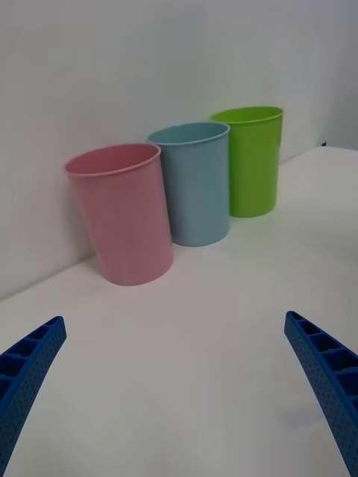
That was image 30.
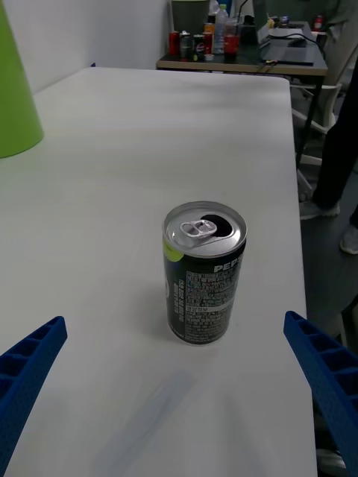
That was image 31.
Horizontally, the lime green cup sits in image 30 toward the right.
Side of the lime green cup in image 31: left.
